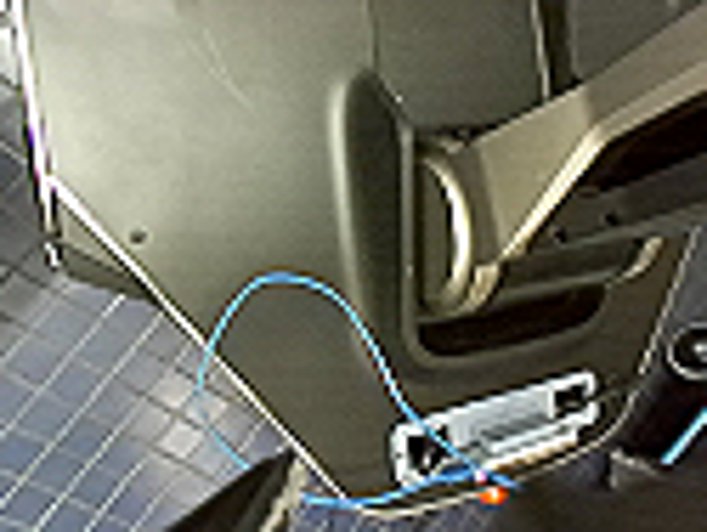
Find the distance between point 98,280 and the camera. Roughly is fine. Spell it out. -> Four hundred three millimetres.
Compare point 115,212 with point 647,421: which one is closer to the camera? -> Point 115,212.
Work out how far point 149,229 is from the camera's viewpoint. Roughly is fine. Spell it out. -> Three hundred twenty-seven millimetres.
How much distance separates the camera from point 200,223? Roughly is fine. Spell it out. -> Three hundred thirty-nine millimetres.
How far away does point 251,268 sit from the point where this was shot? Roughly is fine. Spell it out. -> Three hundred fifty-five millimetres.
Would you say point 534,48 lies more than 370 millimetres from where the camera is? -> Yes.
